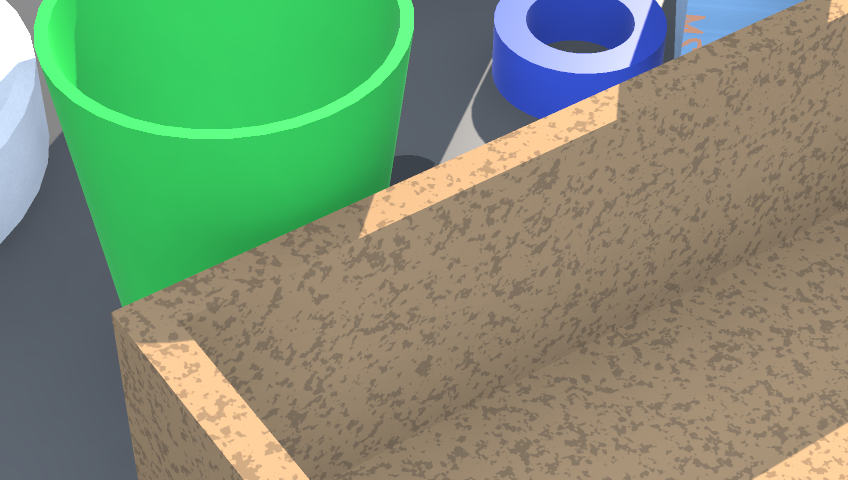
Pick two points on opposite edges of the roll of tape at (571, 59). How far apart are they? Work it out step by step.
Actual size ≈ 4.9 cm
Edges: (492, 59), (662, 59)
Apparent size = 662 - 492 = 170 px
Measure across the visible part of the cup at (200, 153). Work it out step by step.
Actual size ≈ 7.0 cm
Edges: (70, 153), (393, 153)
Apparent size = 393 - 70 = 323 px
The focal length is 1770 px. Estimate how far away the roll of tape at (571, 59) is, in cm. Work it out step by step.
Distance = focal length * actual size / apparent size = 1770 * 4.9 / 170 = 51.0 cm
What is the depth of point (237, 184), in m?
0.361
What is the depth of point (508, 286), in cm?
40.9
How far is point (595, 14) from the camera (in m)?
0.535
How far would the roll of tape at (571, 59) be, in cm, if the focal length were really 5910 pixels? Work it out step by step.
Distance = focal length * actual size / apparent size = 5910 * 4.9 / 170 = 170.3 cm
